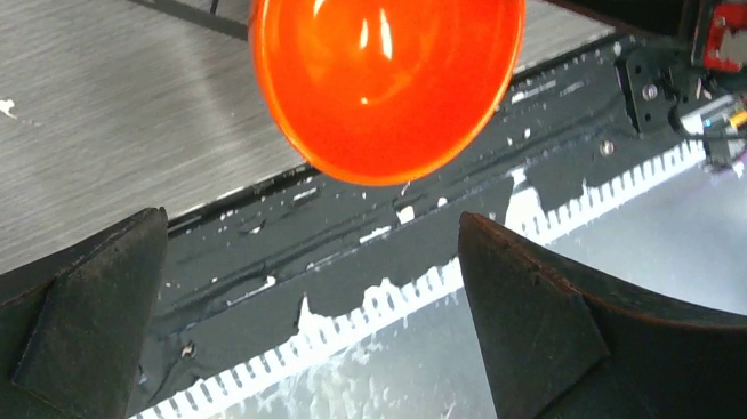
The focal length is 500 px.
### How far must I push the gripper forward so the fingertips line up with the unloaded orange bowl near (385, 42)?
9.6 centimeters

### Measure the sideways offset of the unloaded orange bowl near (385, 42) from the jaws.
3.1 centimeters right

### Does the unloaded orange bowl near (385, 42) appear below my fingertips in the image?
no

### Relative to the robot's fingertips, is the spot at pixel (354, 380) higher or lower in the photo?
lower

